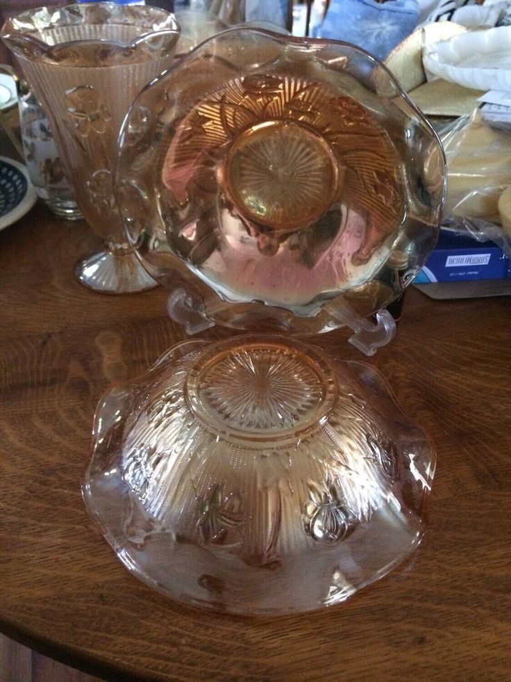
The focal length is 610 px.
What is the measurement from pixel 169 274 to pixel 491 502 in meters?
0.24

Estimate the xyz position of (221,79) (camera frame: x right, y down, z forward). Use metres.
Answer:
(-0.02, -0.15, 0.36)

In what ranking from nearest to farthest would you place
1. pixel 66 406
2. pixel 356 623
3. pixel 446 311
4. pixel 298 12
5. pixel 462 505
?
pixel 356 623
pixel 462 505
pixel 66 406
pixel 446 311
pixel 298 12

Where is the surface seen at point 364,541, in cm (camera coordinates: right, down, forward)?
(6, 11, 34)

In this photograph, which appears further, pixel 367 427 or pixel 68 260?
pixel 68 260

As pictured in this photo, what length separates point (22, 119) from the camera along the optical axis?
0.59 m

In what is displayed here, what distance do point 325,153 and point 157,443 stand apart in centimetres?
20

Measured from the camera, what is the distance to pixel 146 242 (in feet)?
1.29

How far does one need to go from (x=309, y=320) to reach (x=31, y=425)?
0.20 meters

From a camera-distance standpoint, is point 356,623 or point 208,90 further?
point 208,90

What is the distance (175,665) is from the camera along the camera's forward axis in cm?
28

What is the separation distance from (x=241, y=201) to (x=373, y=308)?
4.2 inches

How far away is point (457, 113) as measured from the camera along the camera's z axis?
624mm

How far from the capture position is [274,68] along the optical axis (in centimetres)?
35

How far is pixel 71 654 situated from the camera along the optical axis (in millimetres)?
290

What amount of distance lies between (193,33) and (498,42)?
0.37 meters

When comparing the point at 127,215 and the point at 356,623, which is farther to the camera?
the point at 127,215

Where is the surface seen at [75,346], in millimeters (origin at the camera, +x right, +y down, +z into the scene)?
(-141, 4, 478)

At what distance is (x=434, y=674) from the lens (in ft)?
0.92

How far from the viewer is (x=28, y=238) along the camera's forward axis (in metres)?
0.61

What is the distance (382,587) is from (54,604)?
17 cm

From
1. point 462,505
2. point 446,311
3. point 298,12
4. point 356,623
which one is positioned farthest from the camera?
point 298,12

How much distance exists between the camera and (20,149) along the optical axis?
2.24 ft
